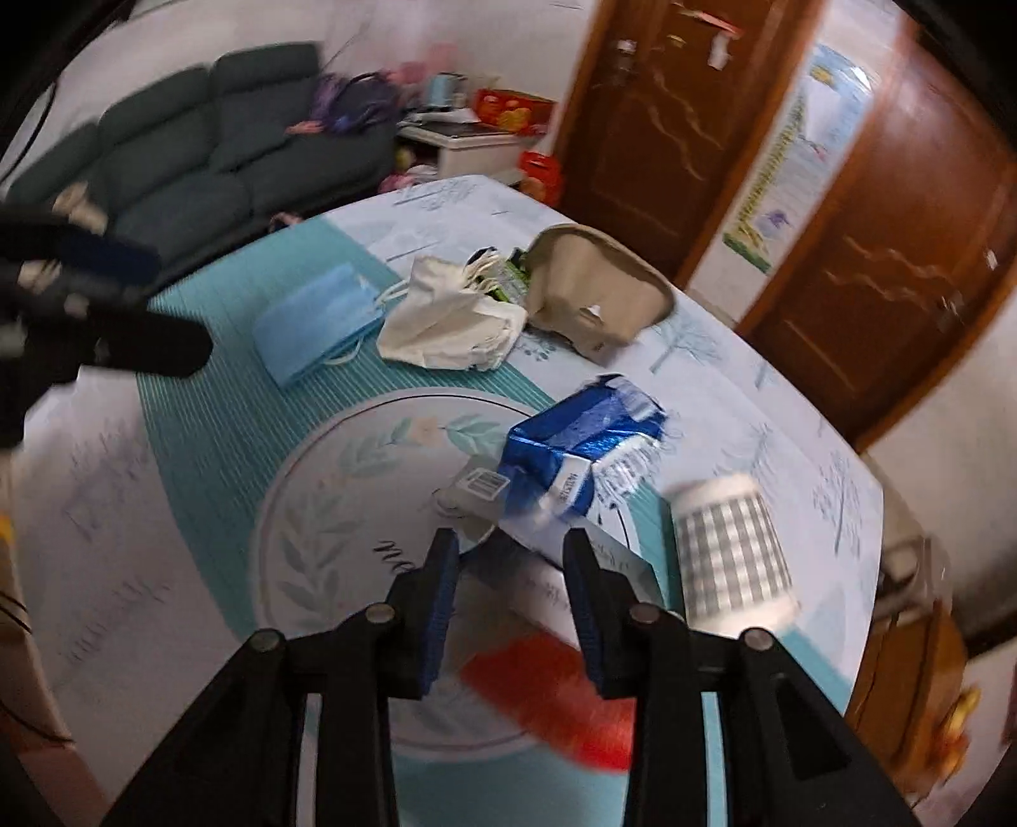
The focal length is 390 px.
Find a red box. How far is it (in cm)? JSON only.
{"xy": [510, 110], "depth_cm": 132.6}
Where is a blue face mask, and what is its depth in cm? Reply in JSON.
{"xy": [326, 317], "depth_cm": 22.0}
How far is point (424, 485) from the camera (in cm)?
20.0
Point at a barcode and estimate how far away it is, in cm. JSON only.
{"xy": [485, 483], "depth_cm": 15.7}
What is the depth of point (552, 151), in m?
1.560
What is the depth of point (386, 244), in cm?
31.4
